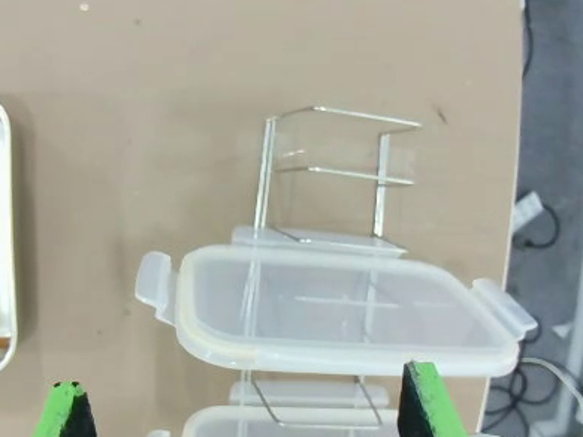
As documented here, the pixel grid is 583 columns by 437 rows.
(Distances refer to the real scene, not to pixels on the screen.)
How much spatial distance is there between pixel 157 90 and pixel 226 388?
0.226m

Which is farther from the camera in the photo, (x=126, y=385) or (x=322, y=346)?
(x=126, y=385)

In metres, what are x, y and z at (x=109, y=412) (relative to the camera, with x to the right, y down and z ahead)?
(-0.138, 0.146, 0.382)

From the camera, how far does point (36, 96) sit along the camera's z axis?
356 mm

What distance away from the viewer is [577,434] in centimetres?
145.3

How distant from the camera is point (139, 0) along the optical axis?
1.197 ft

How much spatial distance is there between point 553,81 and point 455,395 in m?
1.295

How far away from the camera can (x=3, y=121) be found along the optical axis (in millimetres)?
307

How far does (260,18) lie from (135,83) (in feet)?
0.334

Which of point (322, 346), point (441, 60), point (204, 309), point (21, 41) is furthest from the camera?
point (441, 60)

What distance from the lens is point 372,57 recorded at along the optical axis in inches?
15.73

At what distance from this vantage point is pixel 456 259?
1.390 ft

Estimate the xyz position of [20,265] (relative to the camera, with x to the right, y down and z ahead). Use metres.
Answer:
(-0.197, 0.032, 0.362)

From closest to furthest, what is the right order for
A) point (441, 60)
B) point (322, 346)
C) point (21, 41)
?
point (322, 346) < point (21, 41) < point (441, 60)

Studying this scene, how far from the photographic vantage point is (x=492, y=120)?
0.422m

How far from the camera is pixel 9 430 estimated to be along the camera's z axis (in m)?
0.368

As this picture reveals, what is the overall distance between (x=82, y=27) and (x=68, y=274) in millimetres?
180

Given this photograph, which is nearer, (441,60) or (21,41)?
(21,41)

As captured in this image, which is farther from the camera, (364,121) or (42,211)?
(364,121)

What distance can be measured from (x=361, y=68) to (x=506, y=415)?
1379mm

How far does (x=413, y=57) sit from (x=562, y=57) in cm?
129.6

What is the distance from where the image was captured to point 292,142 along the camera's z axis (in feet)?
1.289

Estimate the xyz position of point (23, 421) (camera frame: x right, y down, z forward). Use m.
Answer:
(-0.209, 0.156, 0.370)
